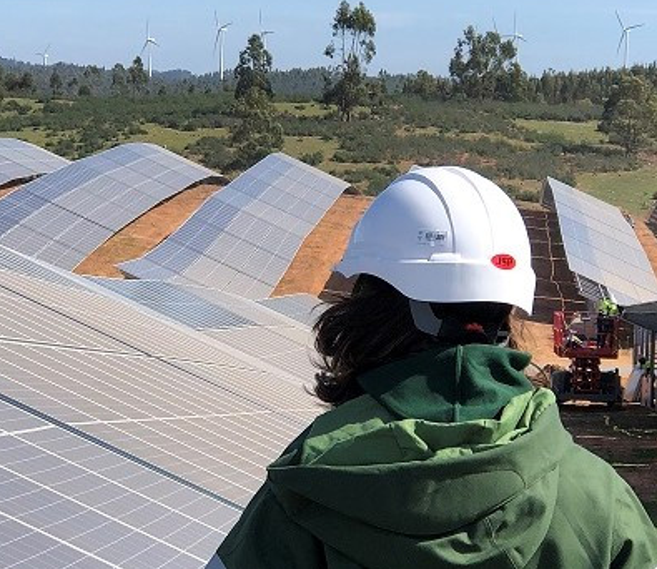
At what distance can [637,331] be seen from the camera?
49.4m

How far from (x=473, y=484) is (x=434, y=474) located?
3.3 inches

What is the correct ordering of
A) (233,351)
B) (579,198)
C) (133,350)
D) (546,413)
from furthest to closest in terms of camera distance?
1. (579,198)
2. (233,351)
3. (133,350)
4. (546,413)

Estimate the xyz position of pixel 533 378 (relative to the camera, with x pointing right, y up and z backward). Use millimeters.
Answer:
(485, -223, -3623)

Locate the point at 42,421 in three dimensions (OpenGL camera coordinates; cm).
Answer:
(-213, -102, -1140)

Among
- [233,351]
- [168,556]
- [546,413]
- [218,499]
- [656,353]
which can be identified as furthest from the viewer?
[656,353]

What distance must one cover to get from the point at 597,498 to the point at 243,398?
14.1 metres

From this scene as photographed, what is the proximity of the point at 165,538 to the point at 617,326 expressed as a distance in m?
38.0

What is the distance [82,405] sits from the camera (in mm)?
12476

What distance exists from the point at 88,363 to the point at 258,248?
2856cm

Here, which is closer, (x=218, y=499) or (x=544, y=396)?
(x=544, y=396)

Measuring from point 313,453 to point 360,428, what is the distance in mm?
111

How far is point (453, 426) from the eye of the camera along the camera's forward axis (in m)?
3.01

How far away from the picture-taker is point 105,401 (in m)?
13.0

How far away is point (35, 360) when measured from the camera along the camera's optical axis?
1329 cm

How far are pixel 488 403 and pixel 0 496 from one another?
262 inches

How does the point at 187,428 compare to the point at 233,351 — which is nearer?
the point at 187,428

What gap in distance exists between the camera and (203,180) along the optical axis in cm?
5571

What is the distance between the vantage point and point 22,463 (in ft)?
33.5

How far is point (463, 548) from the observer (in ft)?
9.76

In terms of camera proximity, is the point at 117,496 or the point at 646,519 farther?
the point at 117,496

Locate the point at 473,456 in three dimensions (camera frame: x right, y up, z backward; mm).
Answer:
(278, -331, -2940)

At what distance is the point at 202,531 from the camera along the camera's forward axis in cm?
1066
